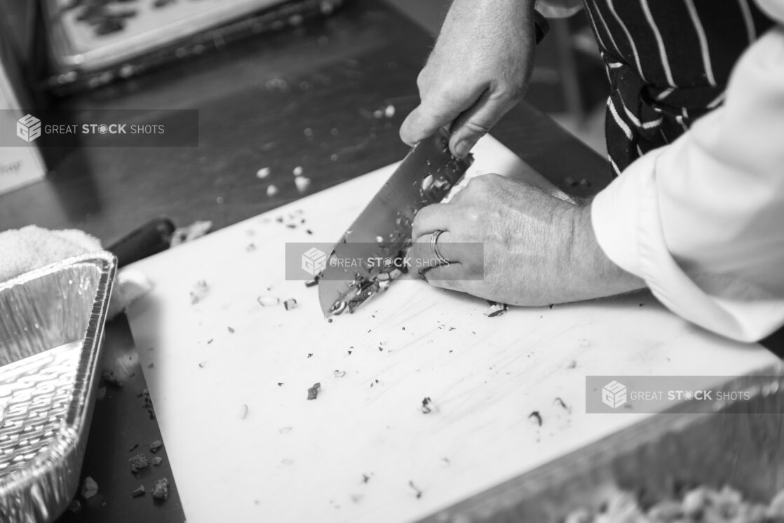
| the chef's knife at (387, 226) z-depth | 83.6 cm. |
| the dark knife handle at (144, 242) depth estimate | 90.1 cm. |
| Euclidean the dark knife handle at (144, 242)–the chef's knife at (387, 226) | 20.2 cm. |
| camera-to-point at (157, 336) distance | 82.8 cm. |
| the point at (358, 392) z-depth | 76.0 cm. |
